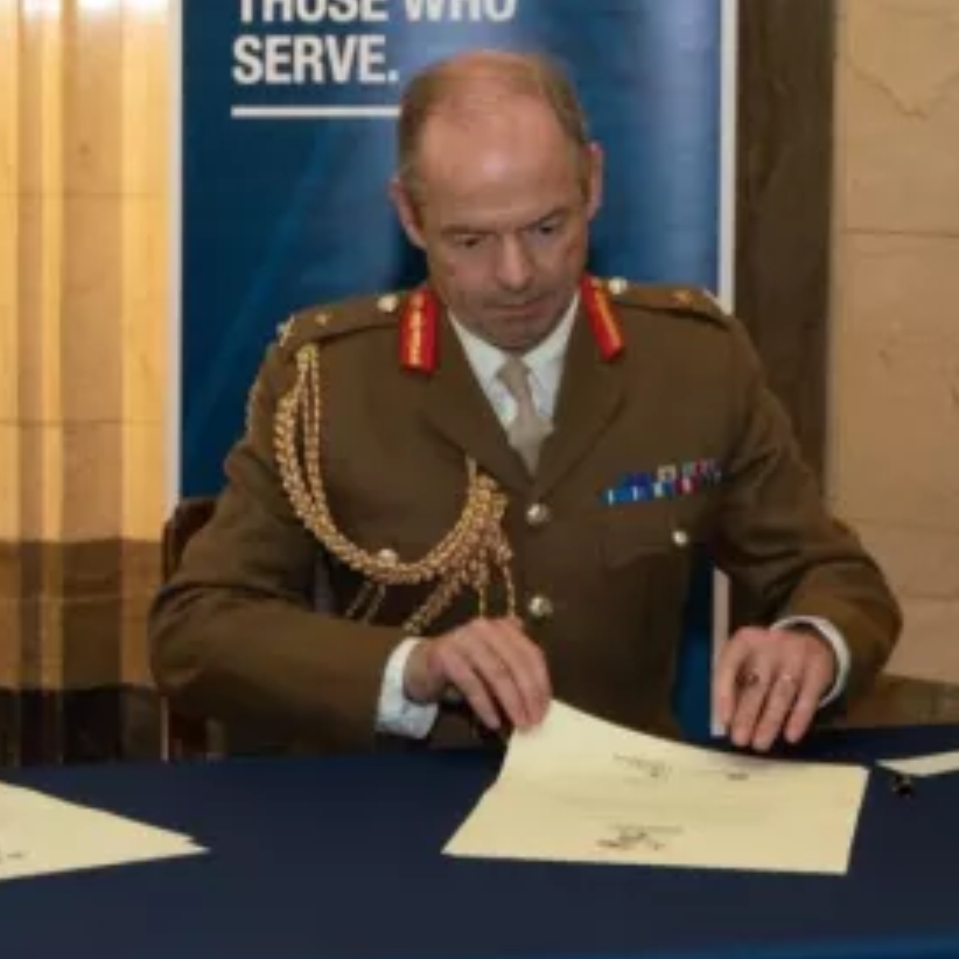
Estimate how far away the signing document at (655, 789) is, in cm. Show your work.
Edges: (493, 779), (864, 800)
Physical span ≈ 31.6 cm
Span in pixels = √((864 - 493)² + (800 - 779)²) = 372 px
Focal length ≈ 3210 px
Depth = focal length · physical span / span in pixels = 3210 · 31.6 / 372 = 272.7 cm
